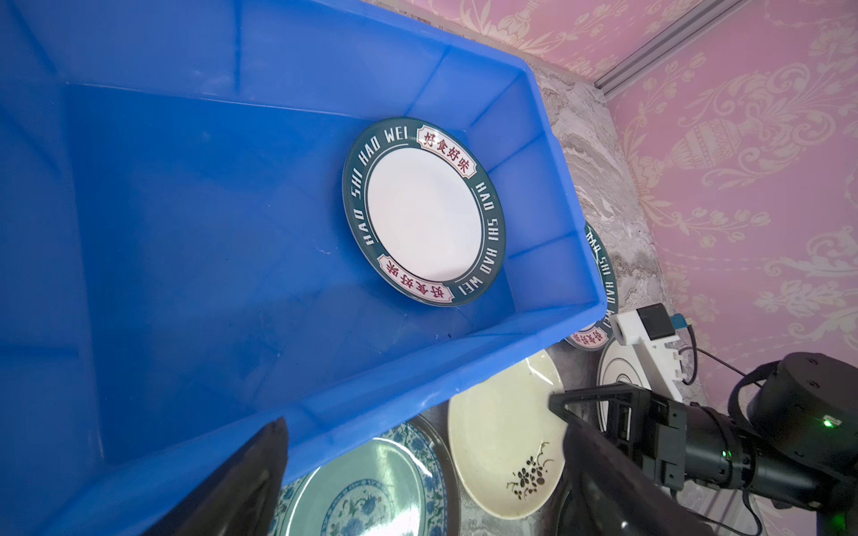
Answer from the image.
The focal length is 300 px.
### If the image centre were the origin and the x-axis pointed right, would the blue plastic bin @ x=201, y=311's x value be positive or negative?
negative

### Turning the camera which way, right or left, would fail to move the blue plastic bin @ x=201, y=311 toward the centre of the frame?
right

